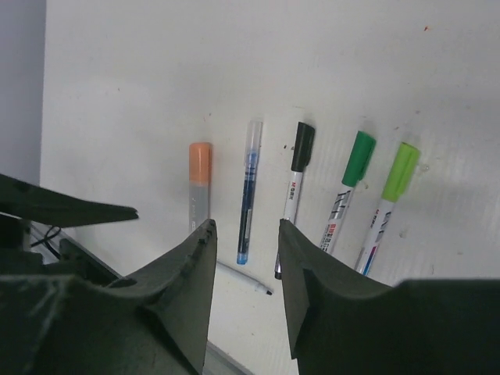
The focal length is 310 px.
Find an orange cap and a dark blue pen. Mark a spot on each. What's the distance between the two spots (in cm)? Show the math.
Orange cap: pixel (200, 151), depth ≈ 31.9 cm
Dark blue pen: pixel (254, 132), depth ≈ 28.8 cm
Difference across the image ≈ 5.8 cm
Depth difference = 31.9 - 28.8 = 3.1 cm
Straight-line distance = √(difference across the image² + depth difference²) = √(5.8² + 3.1²) = 6.6 cm
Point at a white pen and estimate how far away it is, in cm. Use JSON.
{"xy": [305, 137], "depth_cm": 25.3}
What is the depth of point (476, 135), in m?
0.19
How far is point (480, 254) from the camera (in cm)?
19.1
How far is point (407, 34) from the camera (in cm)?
21.1
